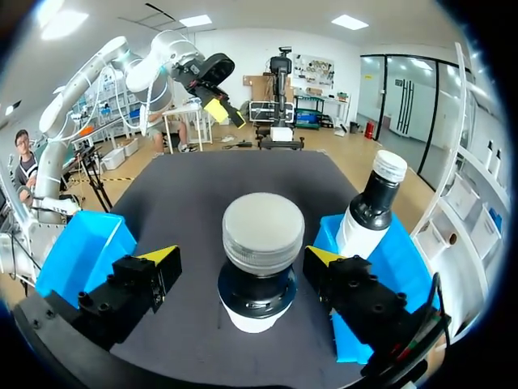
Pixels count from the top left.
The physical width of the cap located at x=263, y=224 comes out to 36 mm.
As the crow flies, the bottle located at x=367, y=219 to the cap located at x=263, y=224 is 151 mm.
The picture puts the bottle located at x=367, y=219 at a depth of 156 mm.
